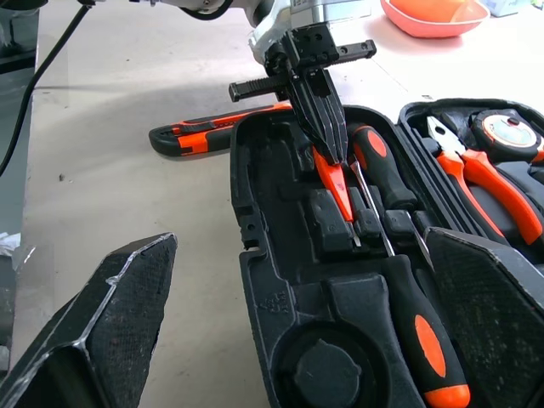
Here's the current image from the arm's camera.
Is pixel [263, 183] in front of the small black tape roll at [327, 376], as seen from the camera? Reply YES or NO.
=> NO.
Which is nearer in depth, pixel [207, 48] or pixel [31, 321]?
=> pixel [31, 321]
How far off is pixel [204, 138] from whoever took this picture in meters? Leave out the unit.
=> 0.281
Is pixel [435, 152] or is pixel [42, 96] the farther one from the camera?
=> pixel [42, 96]
